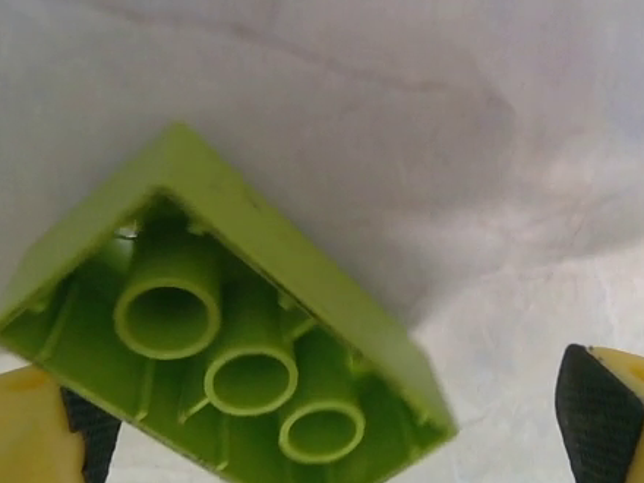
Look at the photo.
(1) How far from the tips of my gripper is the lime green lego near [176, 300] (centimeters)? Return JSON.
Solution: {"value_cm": 3}
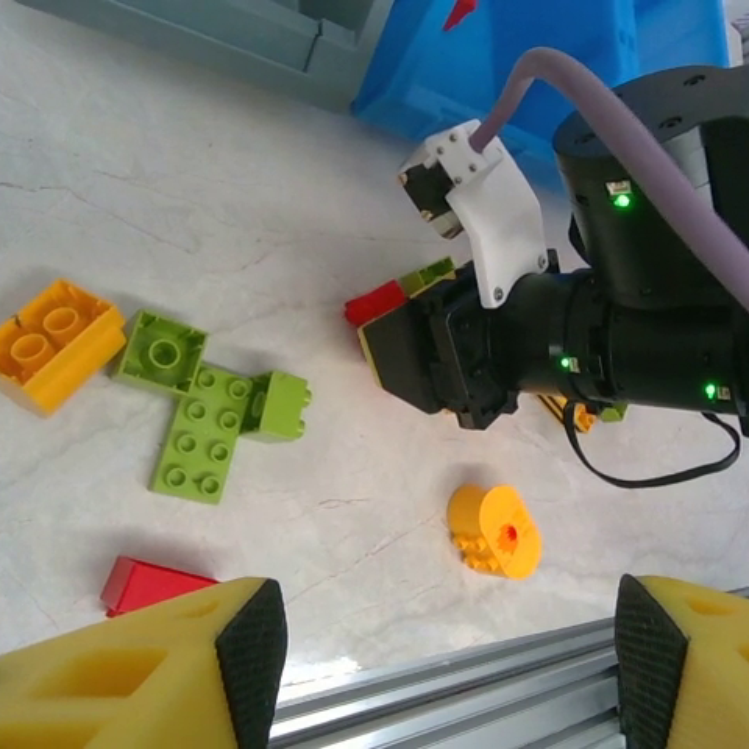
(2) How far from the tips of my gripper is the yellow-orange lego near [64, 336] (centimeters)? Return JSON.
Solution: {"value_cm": 22}
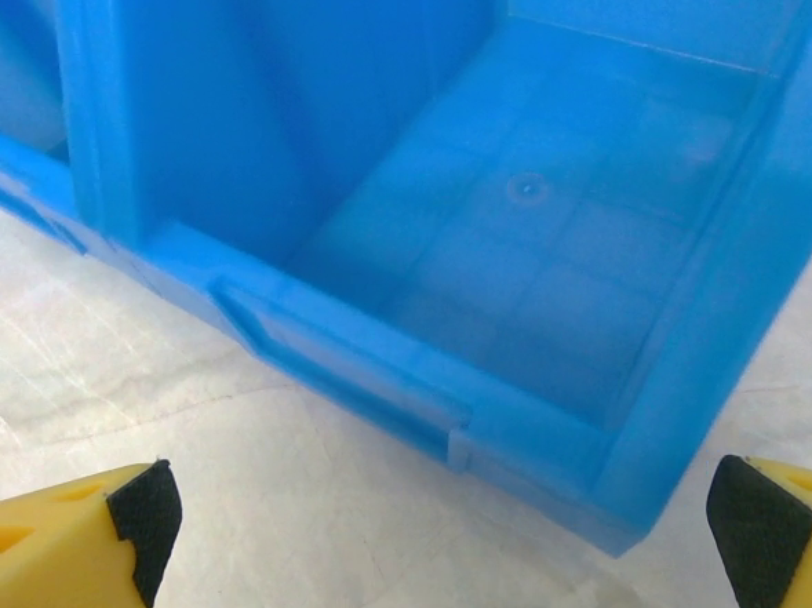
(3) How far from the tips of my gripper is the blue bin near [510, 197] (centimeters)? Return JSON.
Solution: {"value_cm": 15}
